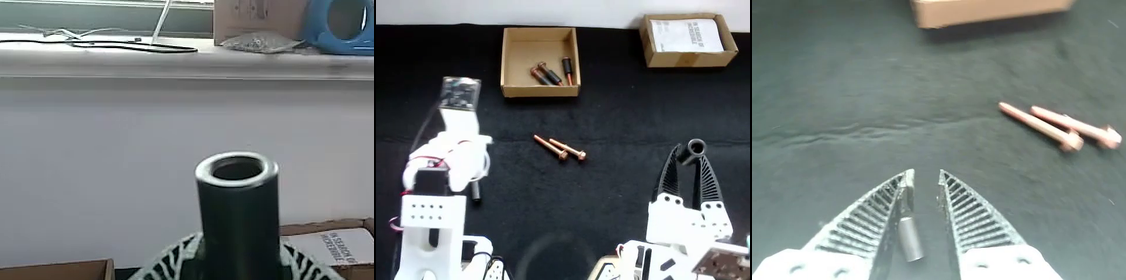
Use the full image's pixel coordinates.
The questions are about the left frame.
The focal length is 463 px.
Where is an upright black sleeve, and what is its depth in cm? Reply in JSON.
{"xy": [236, 204], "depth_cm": 11.2}
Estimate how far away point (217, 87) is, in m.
0.538
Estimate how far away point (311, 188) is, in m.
0.597
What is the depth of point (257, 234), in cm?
11.7
